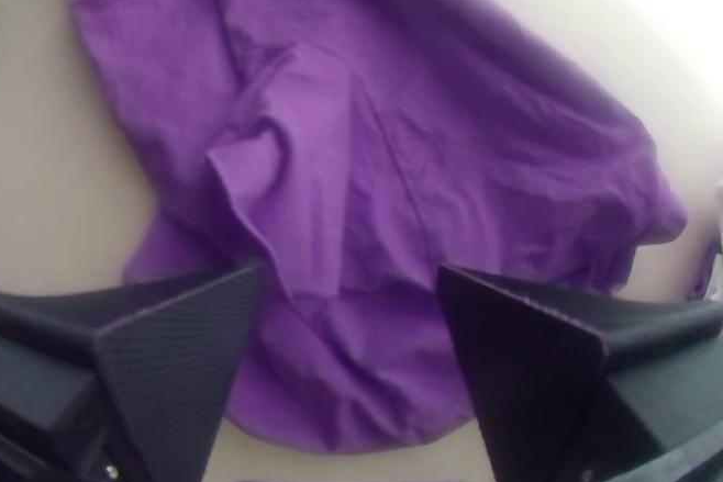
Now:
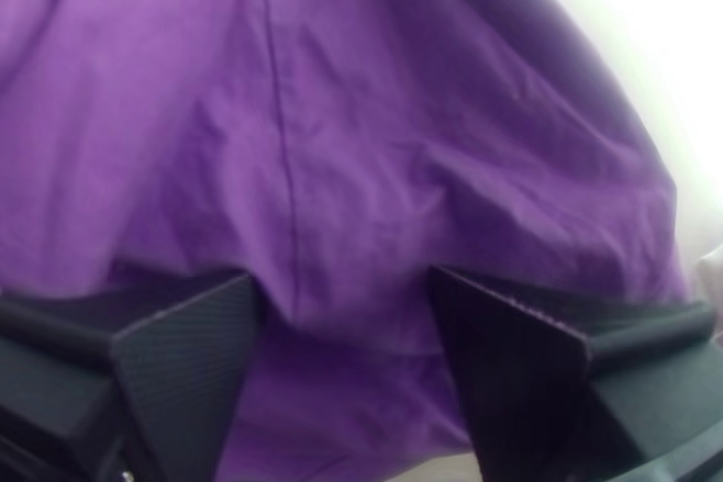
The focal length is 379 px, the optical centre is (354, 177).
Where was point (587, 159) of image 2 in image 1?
[590, 144]
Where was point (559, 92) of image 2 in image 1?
[562, 107]
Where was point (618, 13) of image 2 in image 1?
[606, 10]
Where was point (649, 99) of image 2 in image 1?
[647, 72]
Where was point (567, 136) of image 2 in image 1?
[573, 134]
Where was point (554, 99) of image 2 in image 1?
[559, 113]
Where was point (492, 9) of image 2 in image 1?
[508, 66]
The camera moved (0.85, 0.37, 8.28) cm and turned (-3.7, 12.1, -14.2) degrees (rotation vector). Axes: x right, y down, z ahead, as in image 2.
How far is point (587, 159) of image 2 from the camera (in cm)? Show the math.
Match in image 1: (590, 144)
Lens distortion: too large to triangulate
Estimated depth: about 11.6 cm
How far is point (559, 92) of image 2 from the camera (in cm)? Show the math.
Match in image 1: (562, 107)
Lens distortion: too large to triangulate
Estimated depth: about 11.7 cm
